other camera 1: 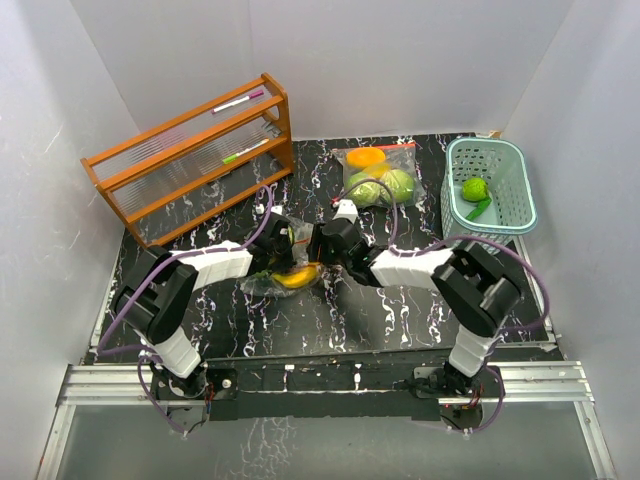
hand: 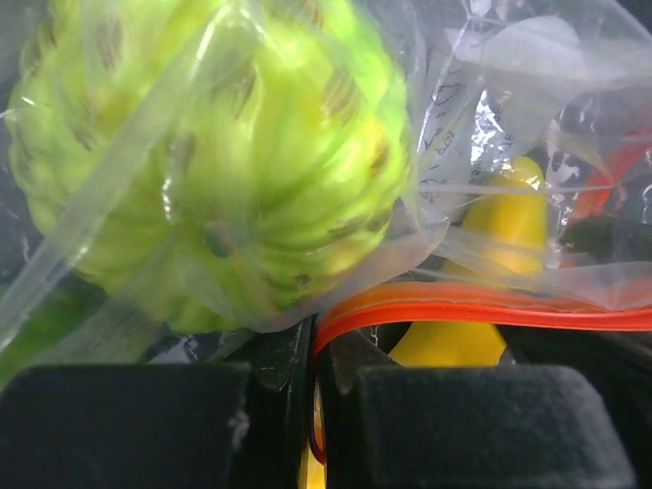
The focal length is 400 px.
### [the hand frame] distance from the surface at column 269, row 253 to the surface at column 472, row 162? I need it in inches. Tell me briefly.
About 3.9 inches.

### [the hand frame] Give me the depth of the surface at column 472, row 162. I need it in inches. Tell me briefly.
Its depth is about 6.3 inches.

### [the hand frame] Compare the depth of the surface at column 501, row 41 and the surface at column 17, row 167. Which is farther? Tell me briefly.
The surface at column 501, row 41, it's more distant.

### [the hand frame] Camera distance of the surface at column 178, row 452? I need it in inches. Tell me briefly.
Depth: 1.2 inches.

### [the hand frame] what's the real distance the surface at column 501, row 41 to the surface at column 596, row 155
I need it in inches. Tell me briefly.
Somewhere around 2.9 inches.

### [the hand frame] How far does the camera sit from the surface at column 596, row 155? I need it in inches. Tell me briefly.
7.2 inches or so.

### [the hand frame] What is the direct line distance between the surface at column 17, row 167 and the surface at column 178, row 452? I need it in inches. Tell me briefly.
Somewhere around 4.2 inches.

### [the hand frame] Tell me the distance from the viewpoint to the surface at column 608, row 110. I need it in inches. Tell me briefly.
About 7.0 inches from the camera.

